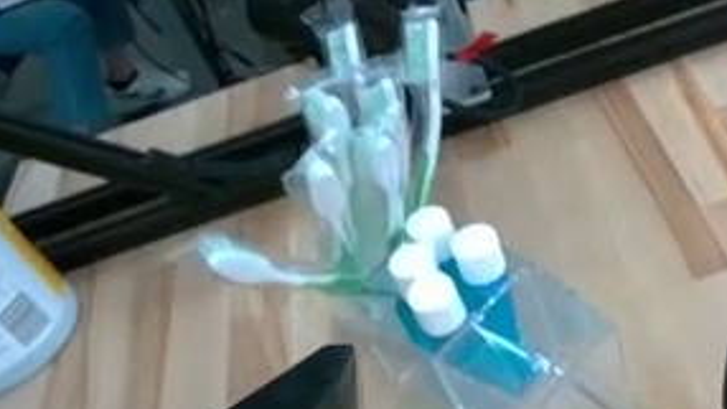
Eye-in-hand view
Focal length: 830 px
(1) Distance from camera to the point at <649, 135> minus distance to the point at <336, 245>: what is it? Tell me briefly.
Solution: Around 15.5 centimeters deeper.
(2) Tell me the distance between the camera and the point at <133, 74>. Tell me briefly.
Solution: 184.0 centimeters or so.
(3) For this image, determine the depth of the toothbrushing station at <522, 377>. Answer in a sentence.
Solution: That's 41.5 centimeters.
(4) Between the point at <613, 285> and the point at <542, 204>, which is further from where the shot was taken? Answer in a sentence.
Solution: The point at <542, 204> is the more distant one.
